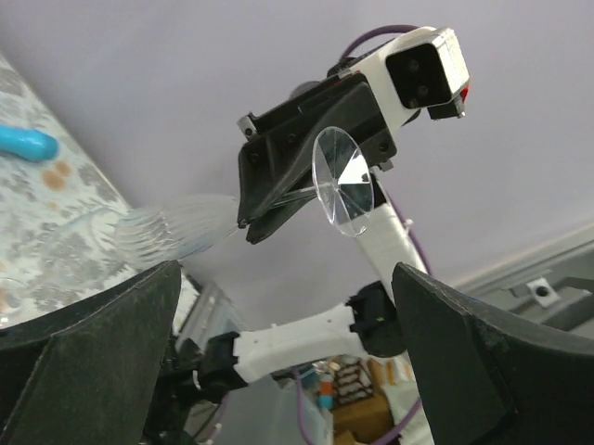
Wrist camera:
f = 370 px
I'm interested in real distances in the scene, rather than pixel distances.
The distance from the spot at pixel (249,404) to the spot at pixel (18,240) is 541 millimeters.
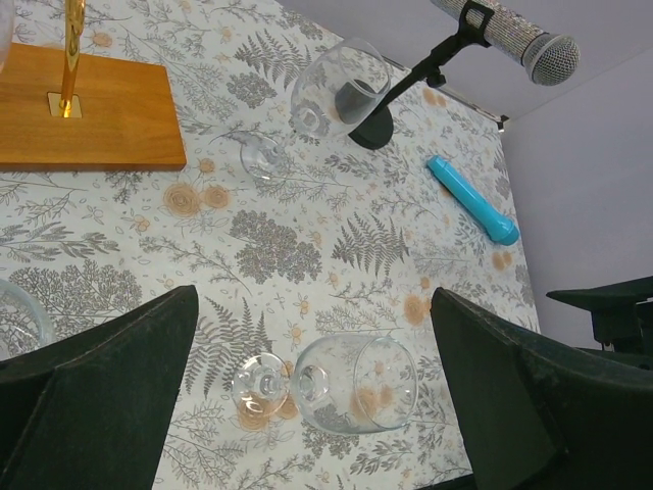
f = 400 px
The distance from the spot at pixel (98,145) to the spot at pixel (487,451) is 410 millimeters.
